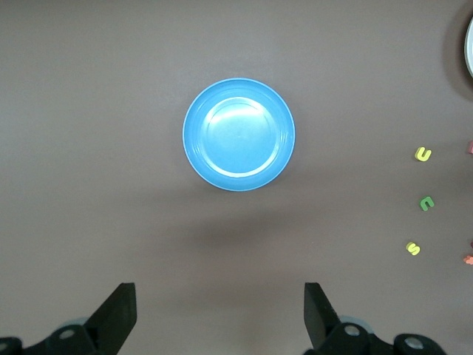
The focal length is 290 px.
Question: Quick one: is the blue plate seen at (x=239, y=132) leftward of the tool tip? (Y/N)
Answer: N.

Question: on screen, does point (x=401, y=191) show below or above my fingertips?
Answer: Above.

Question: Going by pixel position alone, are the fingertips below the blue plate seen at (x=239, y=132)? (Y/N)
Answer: Y.

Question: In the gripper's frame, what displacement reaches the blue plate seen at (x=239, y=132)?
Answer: Right: 0.010 m / up: 0.117 m / forward: 0.367 m.

